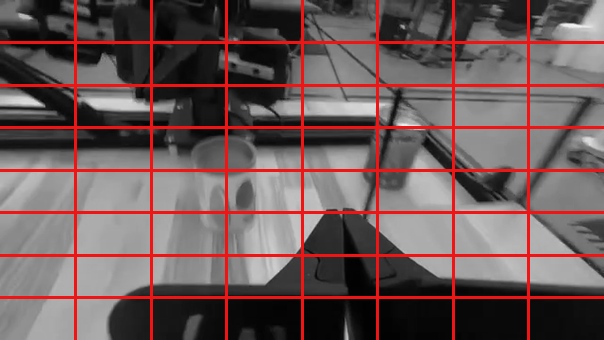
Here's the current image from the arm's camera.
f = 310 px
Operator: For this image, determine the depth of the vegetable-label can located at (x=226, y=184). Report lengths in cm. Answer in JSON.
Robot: {"answer_cm": 30.4}
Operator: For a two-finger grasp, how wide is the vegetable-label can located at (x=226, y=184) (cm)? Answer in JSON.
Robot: {"answer_cm": 6.1}
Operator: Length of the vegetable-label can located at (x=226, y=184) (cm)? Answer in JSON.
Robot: {"answer_cm": 10.6}
